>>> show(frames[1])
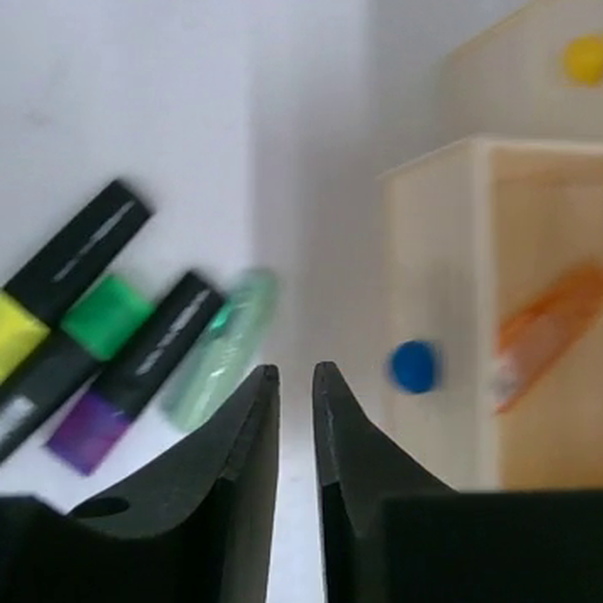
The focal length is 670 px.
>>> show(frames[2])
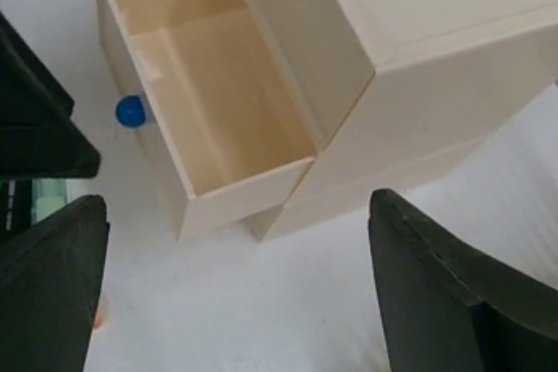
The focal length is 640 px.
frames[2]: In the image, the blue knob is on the left.
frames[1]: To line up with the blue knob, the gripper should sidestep right.
